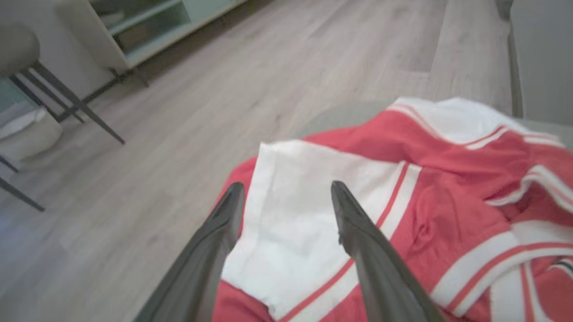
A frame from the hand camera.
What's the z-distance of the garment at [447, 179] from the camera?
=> 15.6 centimetres.
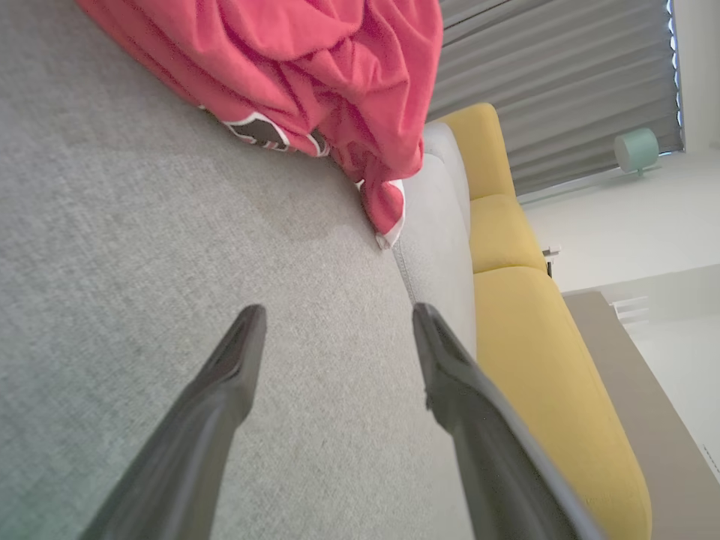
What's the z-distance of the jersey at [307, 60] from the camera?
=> 16.3 centimetres.
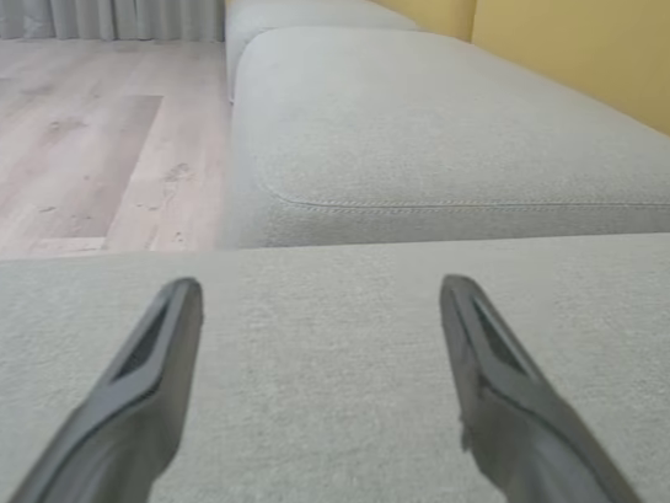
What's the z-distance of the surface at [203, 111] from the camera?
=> 206.4 centimetres.
